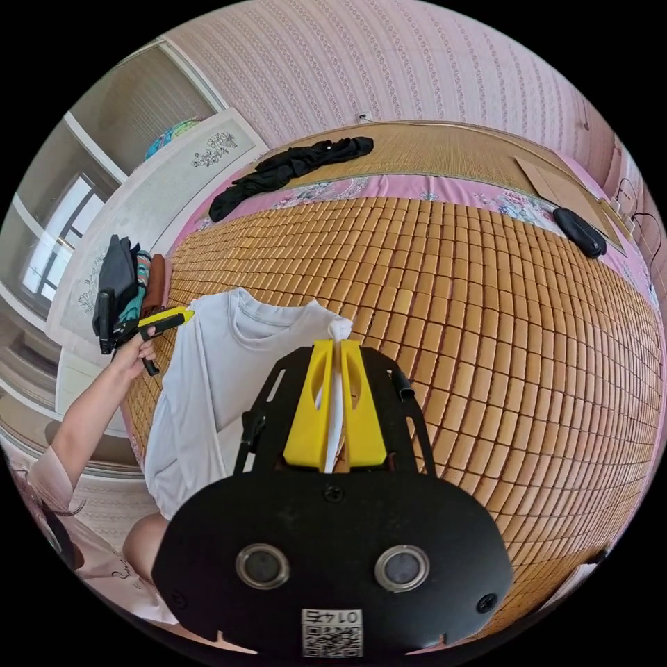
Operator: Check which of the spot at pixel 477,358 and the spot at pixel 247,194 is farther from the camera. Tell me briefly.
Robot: It's the spot at pixel 247,194.
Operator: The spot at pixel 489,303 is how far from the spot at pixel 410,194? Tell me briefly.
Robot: Approximately 0.275 m.
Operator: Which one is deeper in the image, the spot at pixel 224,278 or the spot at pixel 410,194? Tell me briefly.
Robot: The spot at pixel 224,278 is the farther one.
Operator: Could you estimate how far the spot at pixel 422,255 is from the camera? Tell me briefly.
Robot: The spot at pixel 422,255 sits about 0.248 m away.
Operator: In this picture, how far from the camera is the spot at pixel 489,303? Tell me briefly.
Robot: I'd estimate 0.193 m.
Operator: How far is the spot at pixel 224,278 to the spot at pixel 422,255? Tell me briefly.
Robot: Looks like 0.409 m.
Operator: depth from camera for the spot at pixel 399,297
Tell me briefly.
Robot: About 0.236 m from the camera.
